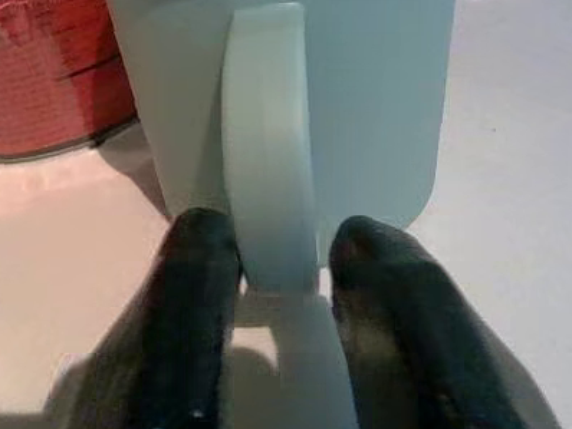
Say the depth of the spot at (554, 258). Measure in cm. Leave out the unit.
14.5
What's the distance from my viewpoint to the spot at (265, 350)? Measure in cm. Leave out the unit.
12.8
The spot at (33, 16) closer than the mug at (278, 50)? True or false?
False.
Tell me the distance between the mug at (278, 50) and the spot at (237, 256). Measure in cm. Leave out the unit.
3.4
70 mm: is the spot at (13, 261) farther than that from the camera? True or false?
True.
